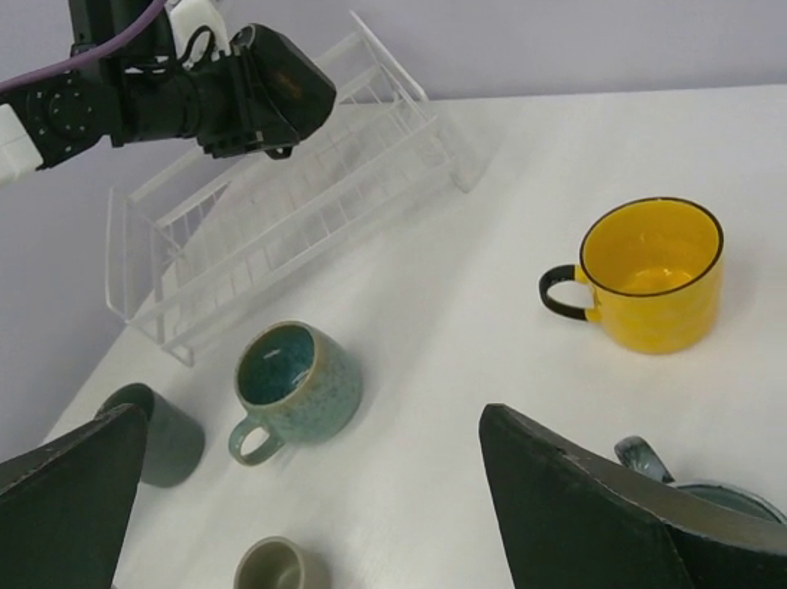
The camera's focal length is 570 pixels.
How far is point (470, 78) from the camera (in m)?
0.696
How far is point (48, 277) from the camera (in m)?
0.793
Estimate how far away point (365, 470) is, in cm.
50.6
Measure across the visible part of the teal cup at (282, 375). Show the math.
Physical size: about 11.4 cm
Edges: (267, 330), (305, 442)
Size in the image = sqrt((305 - 267)^2 + (442 - 330)^2) = 118 px
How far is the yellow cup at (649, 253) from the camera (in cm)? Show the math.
Physical size: about 10.9 cm
Edges: (610, 335), (677, 198)
Size in the image = sqrt((677 - 610)^2 + (335 - 198)^2) = 153 px
Depth = focal length * physical size / size in the image = 570 * 10.9 / 153 = 40.6 cm
